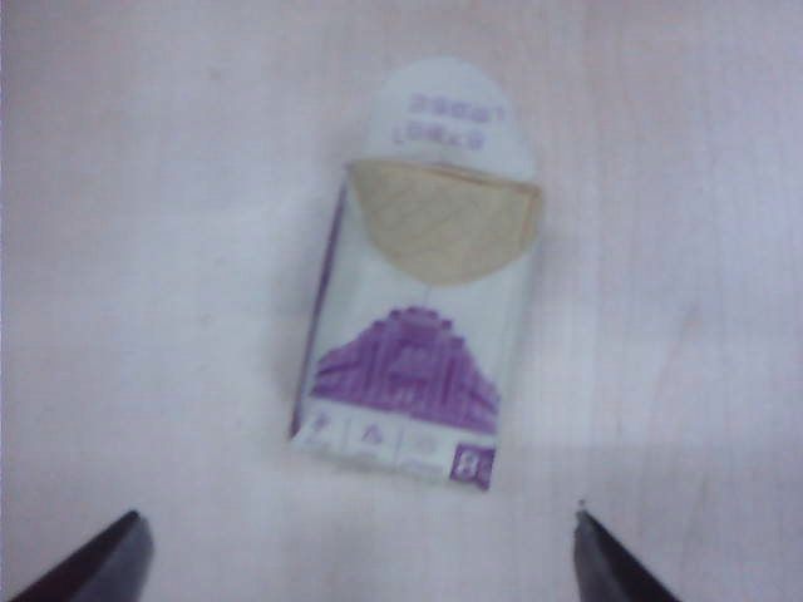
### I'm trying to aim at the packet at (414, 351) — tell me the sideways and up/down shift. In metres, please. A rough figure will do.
right: 0.01, then up: 0.00

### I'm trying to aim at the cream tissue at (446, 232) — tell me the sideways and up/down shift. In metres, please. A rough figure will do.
right: 0.02, then up: 0.03

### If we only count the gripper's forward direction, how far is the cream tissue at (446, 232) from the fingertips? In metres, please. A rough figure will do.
0.07

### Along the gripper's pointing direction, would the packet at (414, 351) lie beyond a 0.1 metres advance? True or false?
False.

